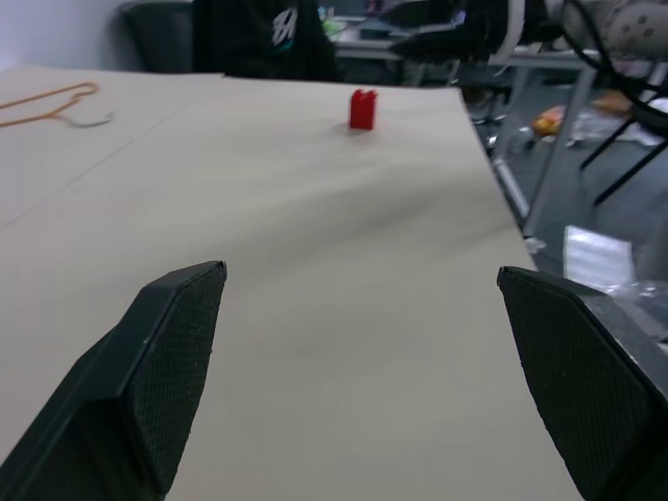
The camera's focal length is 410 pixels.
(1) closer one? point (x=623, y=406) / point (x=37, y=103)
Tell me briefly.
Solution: It looks like point (x=623, y=406) is nearer.
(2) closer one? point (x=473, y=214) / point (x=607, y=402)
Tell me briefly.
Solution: It looks like point (x=607, y=402) is nearer.
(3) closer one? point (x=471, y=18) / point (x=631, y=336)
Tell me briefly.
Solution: It looks like point (x=631, y=336) is nearer.
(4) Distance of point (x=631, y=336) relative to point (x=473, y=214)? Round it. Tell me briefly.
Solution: Around 12 inches.
